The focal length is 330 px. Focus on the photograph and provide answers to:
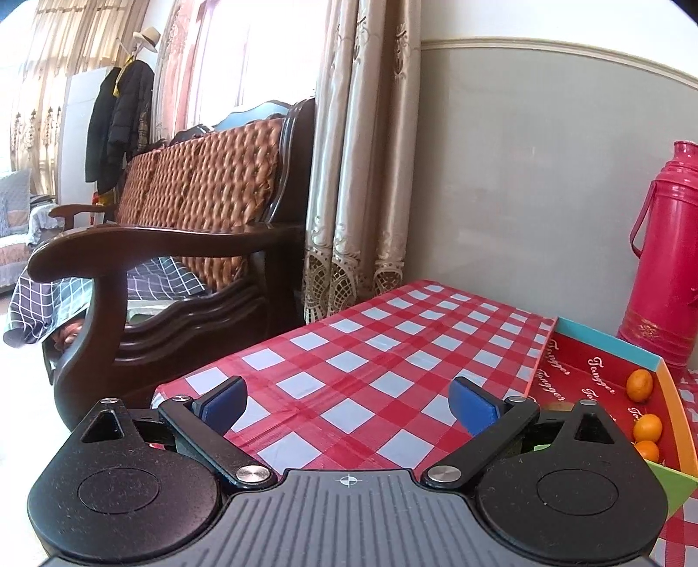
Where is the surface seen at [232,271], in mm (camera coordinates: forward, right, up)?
(739, -275, 71)

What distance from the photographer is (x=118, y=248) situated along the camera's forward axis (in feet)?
1.34

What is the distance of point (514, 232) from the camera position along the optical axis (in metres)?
0.55

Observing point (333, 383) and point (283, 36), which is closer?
point (333, 383)

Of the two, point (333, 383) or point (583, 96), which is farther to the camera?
point (583, 96)

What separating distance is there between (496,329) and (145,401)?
618 mm

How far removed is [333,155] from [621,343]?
574 millimetres

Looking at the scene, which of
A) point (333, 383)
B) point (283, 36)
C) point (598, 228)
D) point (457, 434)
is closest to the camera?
point (457, 434)

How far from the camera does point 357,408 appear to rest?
0.26 m

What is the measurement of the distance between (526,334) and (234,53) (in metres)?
1.54

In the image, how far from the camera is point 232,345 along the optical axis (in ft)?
2.22

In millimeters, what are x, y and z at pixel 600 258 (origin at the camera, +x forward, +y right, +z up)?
(450, 451, 76)

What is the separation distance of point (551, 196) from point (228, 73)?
1.40 meters

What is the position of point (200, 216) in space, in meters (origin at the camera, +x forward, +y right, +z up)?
(0.869, -0.436, 0.251)

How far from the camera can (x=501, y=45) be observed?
454 millimetres

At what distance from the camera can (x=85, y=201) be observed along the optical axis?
1.56 m

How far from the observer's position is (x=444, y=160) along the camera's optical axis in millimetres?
606

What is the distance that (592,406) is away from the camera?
7.9 cm

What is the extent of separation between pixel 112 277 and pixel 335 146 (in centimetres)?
46.8

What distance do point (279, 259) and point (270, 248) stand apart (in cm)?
4.1

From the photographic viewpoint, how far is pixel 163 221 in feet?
3.44

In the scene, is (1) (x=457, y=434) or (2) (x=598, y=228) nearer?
(1) (x=457, y=434)

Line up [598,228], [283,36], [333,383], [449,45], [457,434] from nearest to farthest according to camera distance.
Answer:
[457,434] < [333,383] < [598,228] < [449,45] < [283,36]
